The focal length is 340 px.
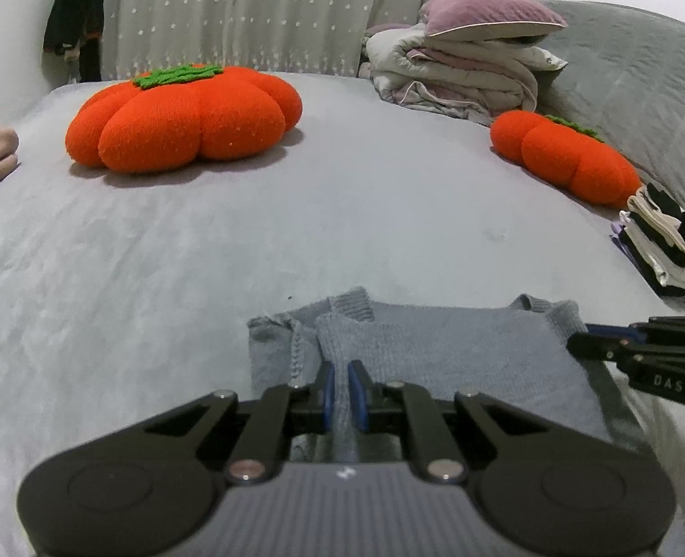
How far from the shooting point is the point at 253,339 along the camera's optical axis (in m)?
0.189

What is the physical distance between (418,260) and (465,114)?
0.824 metres

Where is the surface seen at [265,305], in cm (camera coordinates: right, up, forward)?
(-5.4, -1.9, 23.3)

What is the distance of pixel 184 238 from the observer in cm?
27.6

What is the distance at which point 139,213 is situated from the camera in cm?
29.7

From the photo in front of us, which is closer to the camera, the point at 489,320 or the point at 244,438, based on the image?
the point at 244,438

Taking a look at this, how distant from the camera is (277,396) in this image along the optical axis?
3.78 inches

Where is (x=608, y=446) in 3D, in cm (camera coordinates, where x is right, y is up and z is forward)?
(6.1, -3.8, 5.1)

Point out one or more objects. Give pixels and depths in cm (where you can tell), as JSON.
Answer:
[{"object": "purple pillow", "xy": [490, 12]}, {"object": "bed", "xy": [339, 215], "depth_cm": 34.1}, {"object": "grey-blue knitted sweater", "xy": [451, 346], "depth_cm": 21.0}]

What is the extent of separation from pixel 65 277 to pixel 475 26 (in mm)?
1013

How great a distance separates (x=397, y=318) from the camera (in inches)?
9.21

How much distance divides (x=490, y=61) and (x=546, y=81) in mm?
294

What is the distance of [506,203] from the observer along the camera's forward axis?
450 millimetres

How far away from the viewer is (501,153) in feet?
2.099

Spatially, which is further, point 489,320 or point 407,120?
point 407,120

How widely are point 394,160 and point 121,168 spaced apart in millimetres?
391

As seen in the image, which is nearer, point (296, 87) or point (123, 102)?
point (123, 102)

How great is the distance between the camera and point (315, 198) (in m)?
0.362
